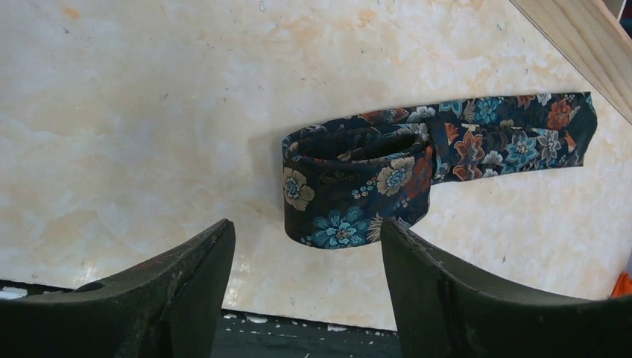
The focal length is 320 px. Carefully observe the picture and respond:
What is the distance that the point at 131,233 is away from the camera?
0.554 ft

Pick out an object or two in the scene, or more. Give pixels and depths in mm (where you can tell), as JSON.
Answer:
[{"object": "tabletop", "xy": [149, 112], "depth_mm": 166}, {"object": "tray", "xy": [581, 36], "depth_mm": 288}, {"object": "floral tie", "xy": [349, 190]}]

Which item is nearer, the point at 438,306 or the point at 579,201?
the point at 438,306

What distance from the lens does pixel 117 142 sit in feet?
0.528

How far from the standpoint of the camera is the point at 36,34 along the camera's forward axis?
0.467 feet

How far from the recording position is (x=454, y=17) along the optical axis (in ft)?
0.819

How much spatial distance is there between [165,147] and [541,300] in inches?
6.71

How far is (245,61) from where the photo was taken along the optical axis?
0.604 feet

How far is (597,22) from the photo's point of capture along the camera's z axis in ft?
0.874

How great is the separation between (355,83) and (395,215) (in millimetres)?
95

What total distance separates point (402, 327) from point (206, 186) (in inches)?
4.94

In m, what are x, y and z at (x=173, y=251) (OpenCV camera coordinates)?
(-0.045, 0.022, 0.101)

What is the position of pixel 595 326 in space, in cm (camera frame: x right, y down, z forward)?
(3.6, 1.9, 4.2)

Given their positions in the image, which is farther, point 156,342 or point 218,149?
point 218,149

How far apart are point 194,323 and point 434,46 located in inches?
9.58

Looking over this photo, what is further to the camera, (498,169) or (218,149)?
(498,169)

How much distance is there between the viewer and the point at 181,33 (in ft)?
0.550

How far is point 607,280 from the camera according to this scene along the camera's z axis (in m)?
0.430
